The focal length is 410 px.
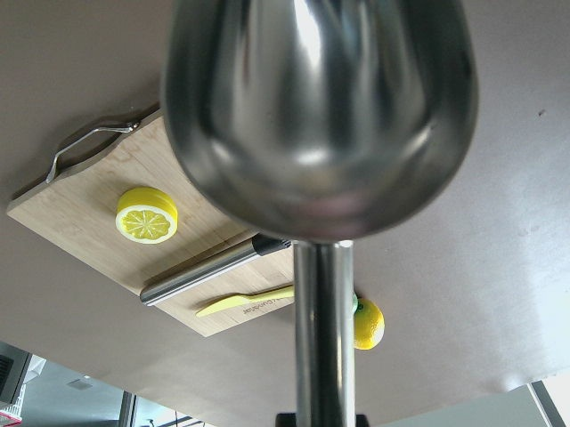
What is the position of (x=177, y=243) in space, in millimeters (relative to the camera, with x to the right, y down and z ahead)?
(-123, 35, 468)

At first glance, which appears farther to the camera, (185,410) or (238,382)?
(185,410)

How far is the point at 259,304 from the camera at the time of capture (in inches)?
22.50

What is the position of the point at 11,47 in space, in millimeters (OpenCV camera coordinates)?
(-213, -128, 317)

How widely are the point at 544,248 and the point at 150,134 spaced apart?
1.770 feet

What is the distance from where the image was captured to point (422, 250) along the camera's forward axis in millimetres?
551

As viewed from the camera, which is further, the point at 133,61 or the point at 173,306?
the point at 173,306

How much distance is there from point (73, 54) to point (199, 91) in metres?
0.259

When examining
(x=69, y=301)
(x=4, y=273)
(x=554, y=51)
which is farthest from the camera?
(x=69, y=301)

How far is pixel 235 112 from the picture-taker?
4.91 inches

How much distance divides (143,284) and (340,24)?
460mm

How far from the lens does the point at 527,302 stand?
680mm

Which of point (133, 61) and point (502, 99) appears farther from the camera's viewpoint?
point (502, 99)

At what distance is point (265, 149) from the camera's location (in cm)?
12.3

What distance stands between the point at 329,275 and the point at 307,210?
2.2cm

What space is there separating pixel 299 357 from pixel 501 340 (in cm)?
80.2

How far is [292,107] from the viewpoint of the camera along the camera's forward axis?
0.403ft

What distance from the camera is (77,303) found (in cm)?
56.0

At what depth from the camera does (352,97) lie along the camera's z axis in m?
0.125

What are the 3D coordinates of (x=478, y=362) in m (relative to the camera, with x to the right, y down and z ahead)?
(0.391, 0.306, 0.836)

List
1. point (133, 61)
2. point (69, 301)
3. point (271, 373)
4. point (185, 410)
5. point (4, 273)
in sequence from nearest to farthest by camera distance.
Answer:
point (133, 61)
point (4, 273)
point (69, 301)
point (271, 373)
point (185, 410)

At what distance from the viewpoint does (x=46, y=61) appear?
32.8 cm

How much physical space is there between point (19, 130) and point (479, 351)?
825mm
